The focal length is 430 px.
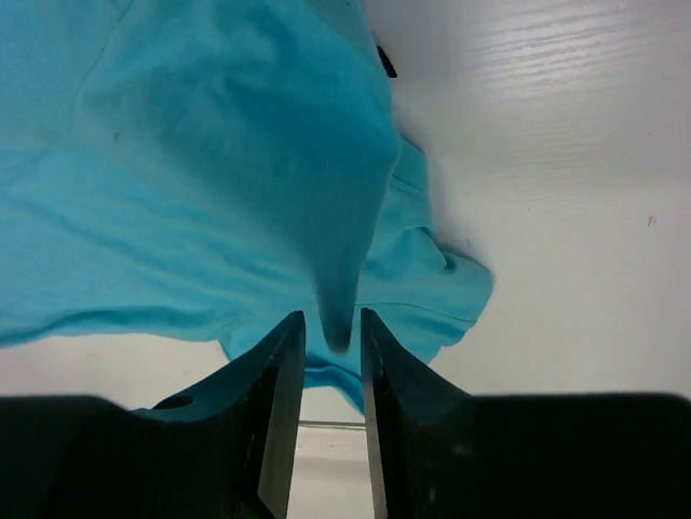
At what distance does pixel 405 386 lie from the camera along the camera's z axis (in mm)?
81

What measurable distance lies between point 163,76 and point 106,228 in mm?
135

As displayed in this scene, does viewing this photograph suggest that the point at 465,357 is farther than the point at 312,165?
Yes

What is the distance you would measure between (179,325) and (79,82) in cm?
18.8

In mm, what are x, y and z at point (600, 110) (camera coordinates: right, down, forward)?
(108, -65, 180)

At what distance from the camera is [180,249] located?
0.280 metres

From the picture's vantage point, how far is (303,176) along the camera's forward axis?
0.617 feet

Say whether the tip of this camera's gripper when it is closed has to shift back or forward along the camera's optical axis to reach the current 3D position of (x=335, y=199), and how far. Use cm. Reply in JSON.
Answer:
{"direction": "forward", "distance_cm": 3.3}

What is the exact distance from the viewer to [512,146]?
0.199 metres

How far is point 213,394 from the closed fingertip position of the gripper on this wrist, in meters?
0.074

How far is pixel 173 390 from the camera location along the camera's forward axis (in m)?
0.455

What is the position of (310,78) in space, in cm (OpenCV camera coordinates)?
(-1.5, -7.5, 17.3)

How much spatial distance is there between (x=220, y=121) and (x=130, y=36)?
4.9 centimetres

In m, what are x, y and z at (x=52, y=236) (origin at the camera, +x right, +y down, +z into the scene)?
(-0.206, -0.018, 0.294)

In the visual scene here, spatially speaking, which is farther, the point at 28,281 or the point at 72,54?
the point at 28,281

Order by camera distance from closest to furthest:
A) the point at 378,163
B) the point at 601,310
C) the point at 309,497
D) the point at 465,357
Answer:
1. the point at 378,163
2. the point at 601,310
3. the point at 465,357
4. the point at 309,497

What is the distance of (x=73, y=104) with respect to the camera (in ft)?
0.671

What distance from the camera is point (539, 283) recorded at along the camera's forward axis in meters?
0.257

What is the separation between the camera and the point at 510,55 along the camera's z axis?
0.171m

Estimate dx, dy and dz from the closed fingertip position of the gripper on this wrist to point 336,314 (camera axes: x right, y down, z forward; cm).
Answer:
(0.1, 0.0, 1.4)

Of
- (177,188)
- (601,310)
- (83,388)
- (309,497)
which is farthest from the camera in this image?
(309,497)

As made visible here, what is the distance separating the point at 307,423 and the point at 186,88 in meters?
0.376

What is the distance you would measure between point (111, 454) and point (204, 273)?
269 millimetres

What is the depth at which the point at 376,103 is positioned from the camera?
0.173 m

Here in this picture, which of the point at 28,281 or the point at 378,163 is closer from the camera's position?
the point at 378,163

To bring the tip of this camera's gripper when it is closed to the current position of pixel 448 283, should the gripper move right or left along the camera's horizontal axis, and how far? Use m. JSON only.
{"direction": "right", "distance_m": 0.063}

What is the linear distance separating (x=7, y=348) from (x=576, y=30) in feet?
1.836
